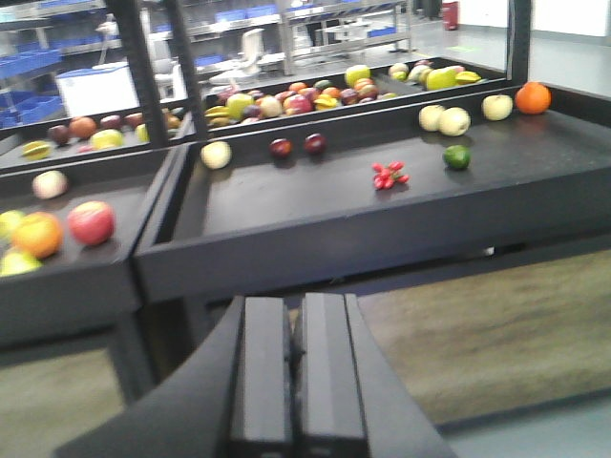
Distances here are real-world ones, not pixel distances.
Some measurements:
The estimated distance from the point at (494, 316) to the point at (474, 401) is 23.4 cm.
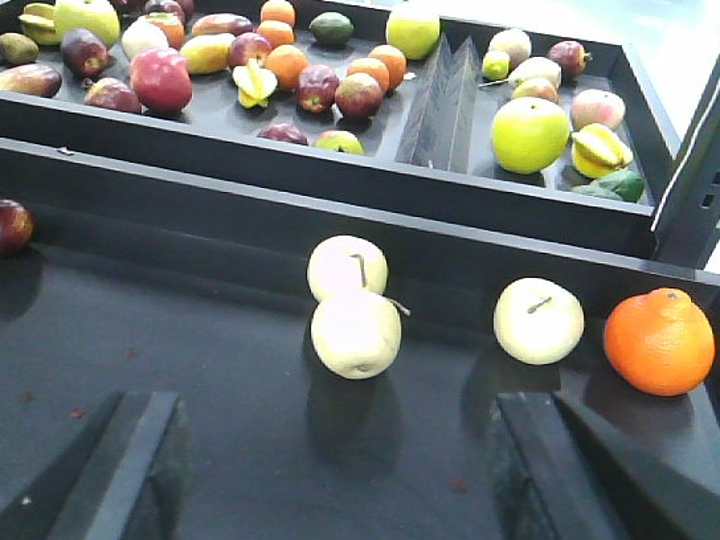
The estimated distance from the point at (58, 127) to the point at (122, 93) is 10.6 cm.
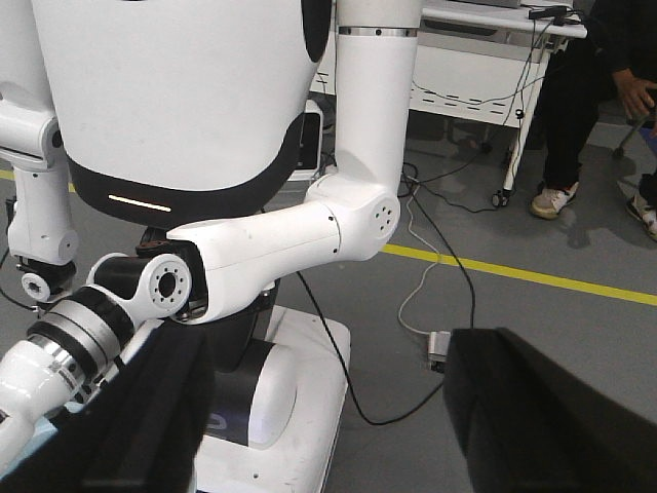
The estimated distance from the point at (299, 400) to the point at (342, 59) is 68.0 cm.
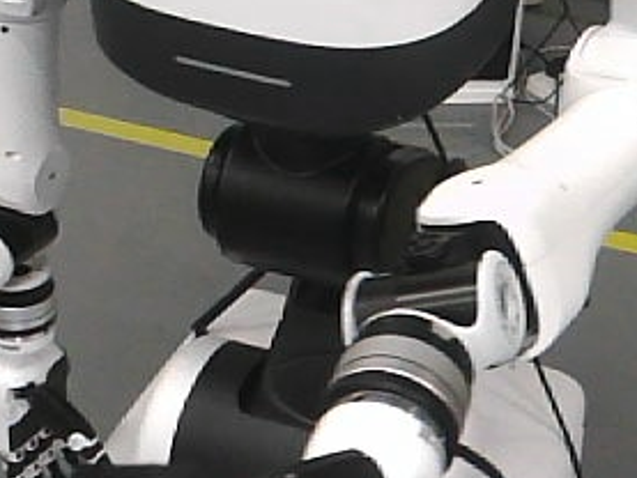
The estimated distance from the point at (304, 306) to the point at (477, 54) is 41.5 cm.
